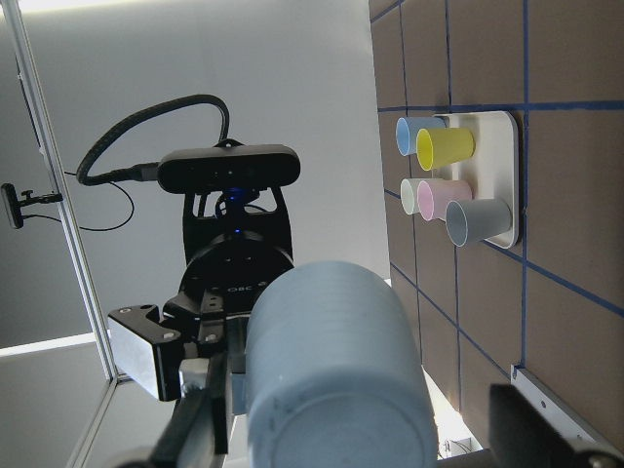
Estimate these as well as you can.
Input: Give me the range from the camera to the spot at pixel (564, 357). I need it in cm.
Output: 65.6
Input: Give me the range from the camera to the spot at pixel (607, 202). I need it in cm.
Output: 52.5
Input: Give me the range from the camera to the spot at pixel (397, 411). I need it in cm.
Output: 12.6
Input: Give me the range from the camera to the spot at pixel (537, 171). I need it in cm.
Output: 64.4
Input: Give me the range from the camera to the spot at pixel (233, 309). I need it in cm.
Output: 22.5
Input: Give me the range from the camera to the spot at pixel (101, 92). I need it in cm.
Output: 159.2
